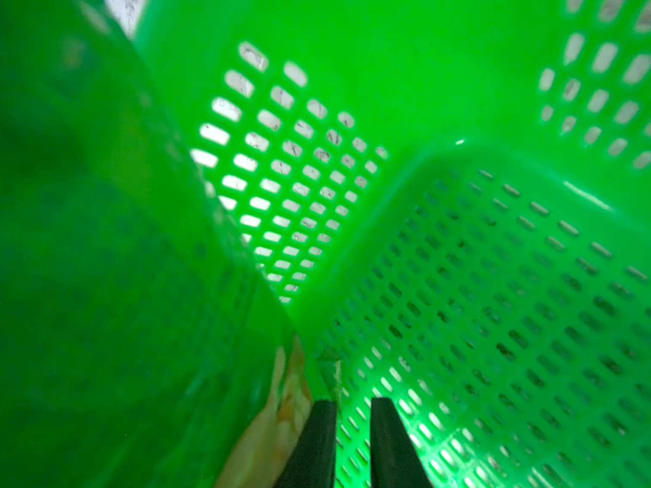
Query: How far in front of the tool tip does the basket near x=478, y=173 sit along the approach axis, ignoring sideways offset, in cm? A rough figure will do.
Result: Around 5 centimetres forward.
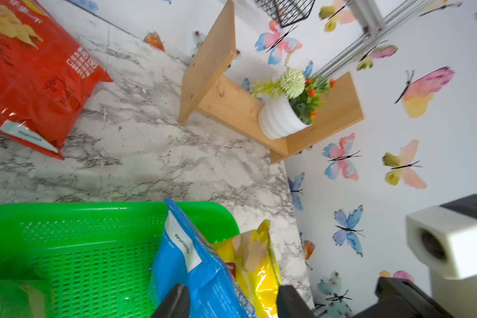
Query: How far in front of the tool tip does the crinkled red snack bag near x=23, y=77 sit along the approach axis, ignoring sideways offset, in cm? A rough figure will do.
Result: Around 23 centimetres forward.
